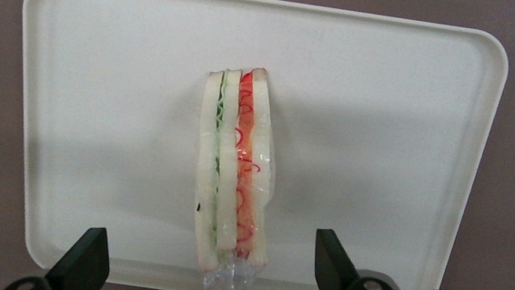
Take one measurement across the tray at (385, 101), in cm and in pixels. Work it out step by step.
Actual size ≈ 38.4 cm
Opposite edges: (25, 117), (473, 181)
Size in the image = √((473 − 25)² + (181 − 117)²) = 453 px
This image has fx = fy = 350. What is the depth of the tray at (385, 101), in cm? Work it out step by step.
Depth = focal length × actual size ÷ size in the image = 350 × 38.4 ÷ 453 = 29.7 cm
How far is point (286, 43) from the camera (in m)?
0.281
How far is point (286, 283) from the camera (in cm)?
33.3
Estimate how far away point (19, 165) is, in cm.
31.4
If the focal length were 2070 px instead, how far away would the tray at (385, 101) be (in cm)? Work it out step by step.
Depth = focal length × actual size ÷ size in the image = 2070 × 38.4 ÷ 453 = 175.5 cm
